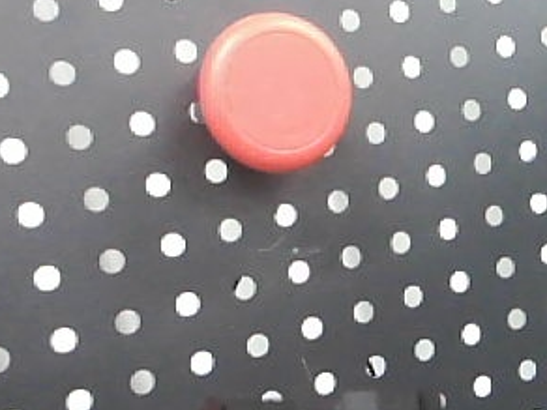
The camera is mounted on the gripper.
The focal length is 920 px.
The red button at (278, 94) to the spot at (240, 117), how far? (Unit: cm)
1.1 cm.
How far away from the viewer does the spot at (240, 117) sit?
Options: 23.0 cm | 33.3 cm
23.0 cm
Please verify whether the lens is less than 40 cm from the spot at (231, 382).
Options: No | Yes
Yes
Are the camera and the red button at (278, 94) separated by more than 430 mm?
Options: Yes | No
No
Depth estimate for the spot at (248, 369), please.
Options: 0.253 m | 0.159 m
0.253 m
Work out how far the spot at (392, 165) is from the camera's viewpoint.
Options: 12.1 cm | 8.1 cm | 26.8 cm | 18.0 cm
26.8 cm
